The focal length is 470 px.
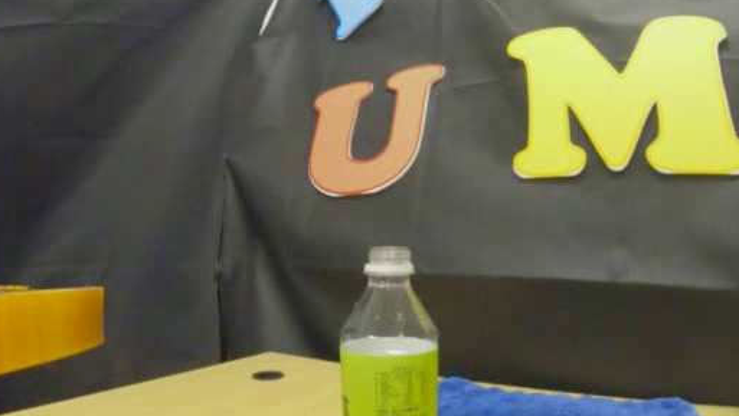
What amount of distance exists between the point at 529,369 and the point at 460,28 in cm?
74.0

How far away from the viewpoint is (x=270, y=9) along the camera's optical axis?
1324 millimetres

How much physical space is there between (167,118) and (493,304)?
0.921 m

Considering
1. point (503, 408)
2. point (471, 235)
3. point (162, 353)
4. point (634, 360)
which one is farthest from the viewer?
point (162, 353)

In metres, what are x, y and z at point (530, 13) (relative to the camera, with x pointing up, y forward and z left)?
(0.436, 0.755, -0.266)

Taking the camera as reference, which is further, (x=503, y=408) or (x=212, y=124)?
(x=212, y=124)

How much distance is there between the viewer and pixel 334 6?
1147 millimetres

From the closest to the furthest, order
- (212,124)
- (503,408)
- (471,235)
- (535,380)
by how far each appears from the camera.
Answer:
1. (503,408)
2. (535,380)
3. (471,235)
4. (212,124)

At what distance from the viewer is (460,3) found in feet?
2.864

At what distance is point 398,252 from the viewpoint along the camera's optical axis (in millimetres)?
284

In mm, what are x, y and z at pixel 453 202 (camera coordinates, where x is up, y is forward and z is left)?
(13, 765, -138)

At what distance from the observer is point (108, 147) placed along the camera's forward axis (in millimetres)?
957

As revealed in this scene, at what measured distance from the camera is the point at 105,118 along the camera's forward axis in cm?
96.2

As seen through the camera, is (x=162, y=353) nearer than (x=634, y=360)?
No

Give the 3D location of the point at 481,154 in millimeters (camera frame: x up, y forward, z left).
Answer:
(107, 754, -182)

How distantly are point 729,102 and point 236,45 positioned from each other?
1201mm

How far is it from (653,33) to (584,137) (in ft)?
0.815

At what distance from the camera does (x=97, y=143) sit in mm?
938

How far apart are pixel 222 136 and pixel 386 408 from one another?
1058mm

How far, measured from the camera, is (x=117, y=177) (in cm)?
95.8

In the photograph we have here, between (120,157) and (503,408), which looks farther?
(120,157)

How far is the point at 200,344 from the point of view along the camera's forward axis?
99.7 cm

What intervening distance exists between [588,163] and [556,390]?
0.394 m
